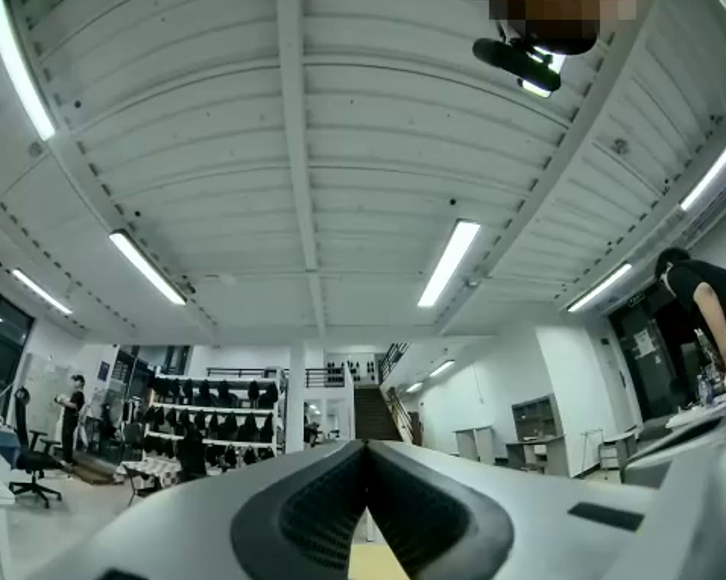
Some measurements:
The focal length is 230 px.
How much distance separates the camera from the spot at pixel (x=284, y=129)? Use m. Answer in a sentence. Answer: The spot at pixel (x=284, y=129) lies at roughly 1.463 m from the camera.
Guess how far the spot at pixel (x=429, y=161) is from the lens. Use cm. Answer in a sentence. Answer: The spot at pixel (x=429, y=161) is at a depth of 172.0 cm.
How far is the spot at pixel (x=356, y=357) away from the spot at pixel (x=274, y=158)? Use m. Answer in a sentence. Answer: The spot at pixel (x=274, y=158) lies at a distance from the spot at pixel (x=356, y=357) of about 6.252 m.
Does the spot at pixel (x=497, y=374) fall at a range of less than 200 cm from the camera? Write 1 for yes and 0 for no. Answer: 0
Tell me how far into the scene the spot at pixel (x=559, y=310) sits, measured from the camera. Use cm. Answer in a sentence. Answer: The camera is separated from the spot at pixel (x=559, y=310) by 343.8 cm.
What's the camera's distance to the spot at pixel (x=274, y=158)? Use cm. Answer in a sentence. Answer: Looking through the camera, the spot at pixel (x=274, y=158) is about 162.4 cm away.
